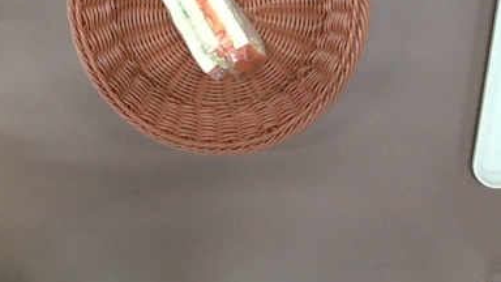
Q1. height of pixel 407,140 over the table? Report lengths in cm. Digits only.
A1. 0.0

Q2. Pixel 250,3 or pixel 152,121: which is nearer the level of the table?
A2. pixel 250,3

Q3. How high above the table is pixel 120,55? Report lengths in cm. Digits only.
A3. 2.0

